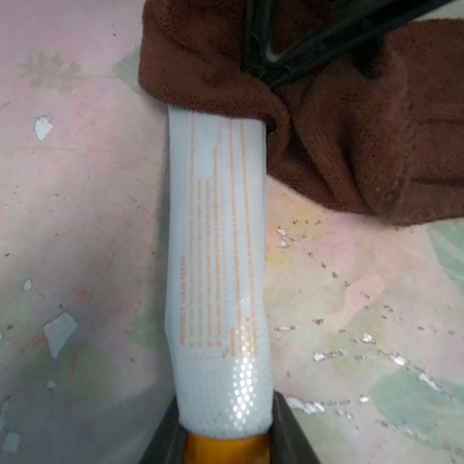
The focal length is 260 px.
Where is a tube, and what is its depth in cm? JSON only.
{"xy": [216, 261], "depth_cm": 8.7}
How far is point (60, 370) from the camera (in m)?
0.103
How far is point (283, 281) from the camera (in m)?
0.104
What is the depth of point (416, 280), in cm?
10.2
